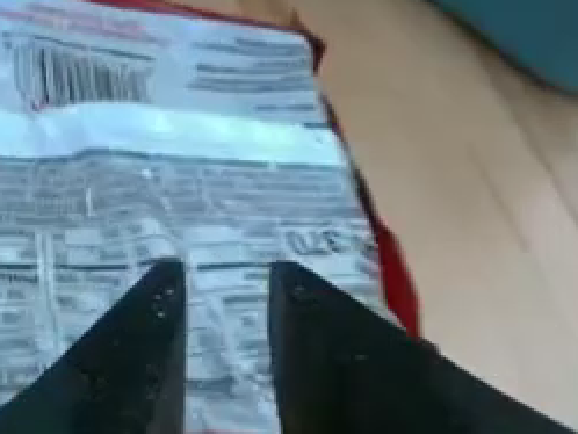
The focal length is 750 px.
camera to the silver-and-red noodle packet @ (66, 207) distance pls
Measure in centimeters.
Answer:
That's 13.3 centimeters.
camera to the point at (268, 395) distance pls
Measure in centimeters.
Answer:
That's 13.2 centimeters.
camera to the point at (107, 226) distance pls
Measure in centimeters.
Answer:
That's 13.4 centimeters.
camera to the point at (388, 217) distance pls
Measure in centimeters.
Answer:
That's 22.0 centimeters.
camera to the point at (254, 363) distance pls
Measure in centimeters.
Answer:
That's 13.3 centimeters.
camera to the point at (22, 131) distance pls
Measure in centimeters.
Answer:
That's 13.7 centimeters.
